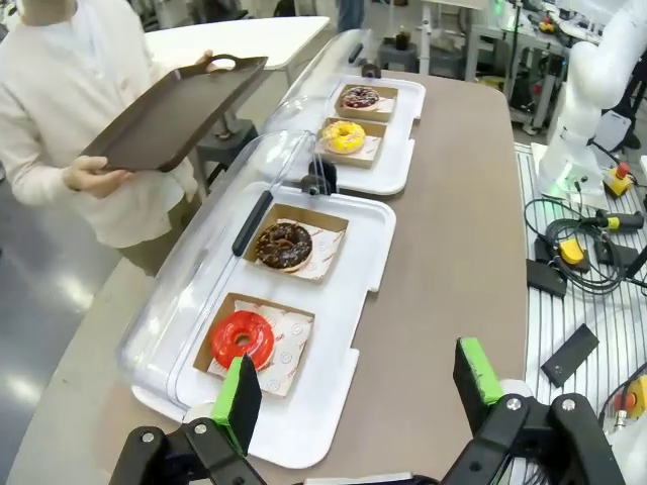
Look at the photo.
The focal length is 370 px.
**Find the depth of the dark serving tray at pixel 173,113. Measure in millimeters.**
616

**Find the depth of the yellow donut at pixel 344,136. Measure in millimeters.**
759

**Find the depth of the chocolate donut at pixel 284,246. Measure in millimeters.**
595

